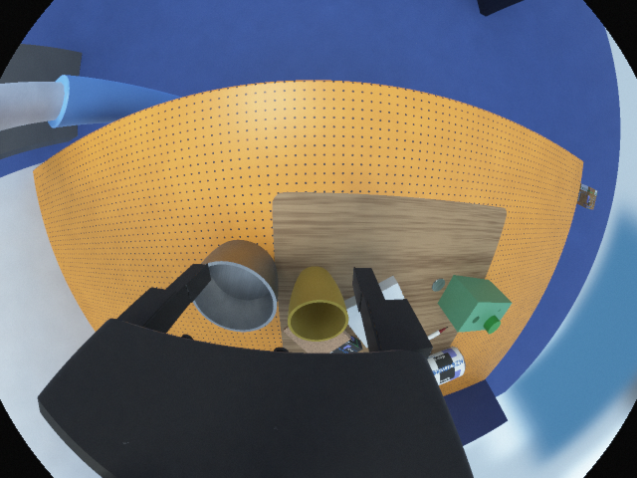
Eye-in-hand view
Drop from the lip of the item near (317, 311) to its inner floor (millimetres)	69
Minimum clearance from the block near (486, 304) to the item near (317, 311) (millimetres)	188
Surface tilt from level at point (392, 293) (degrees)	1
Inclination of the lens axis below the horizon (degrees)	65
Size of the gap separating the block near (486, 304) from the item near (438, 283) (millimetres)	9
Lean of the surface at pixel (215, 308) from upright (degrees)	3
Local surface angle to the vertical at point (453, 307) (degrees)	0
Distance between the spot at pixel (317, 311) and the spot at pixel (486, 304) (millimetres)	247
